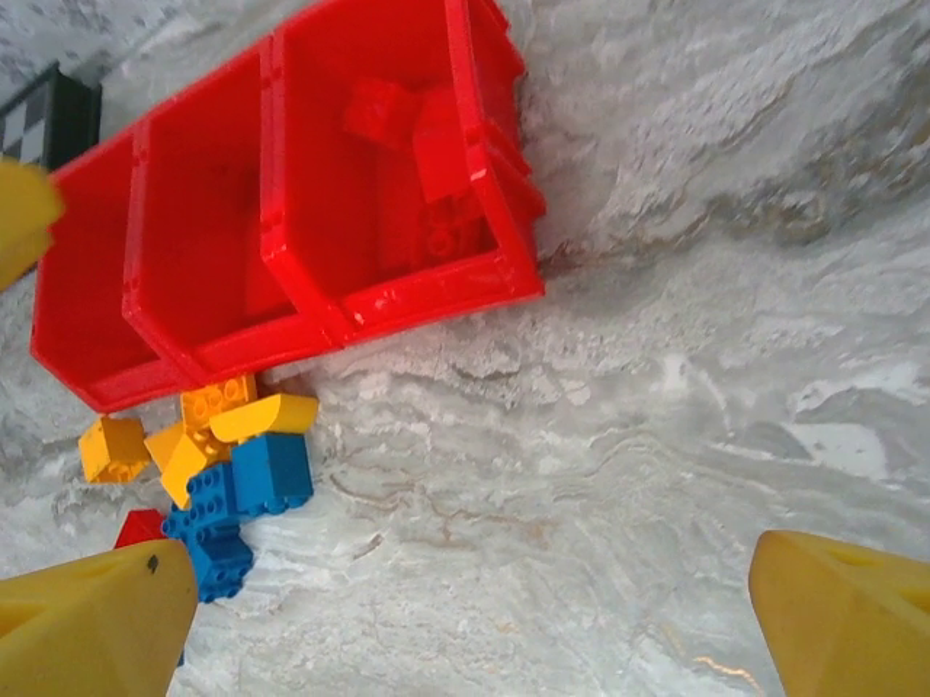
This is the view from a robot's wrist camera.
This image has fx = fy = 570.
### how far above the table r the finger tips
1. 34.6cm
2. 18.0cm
2.

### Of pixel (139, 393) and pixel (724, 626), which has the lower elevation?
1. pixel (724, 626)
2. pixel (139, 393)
1.

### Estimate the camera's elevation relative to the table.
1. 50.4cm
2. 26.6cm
2.

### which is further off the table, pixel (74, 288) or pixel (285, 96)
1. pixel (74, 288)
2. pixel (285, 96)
2.

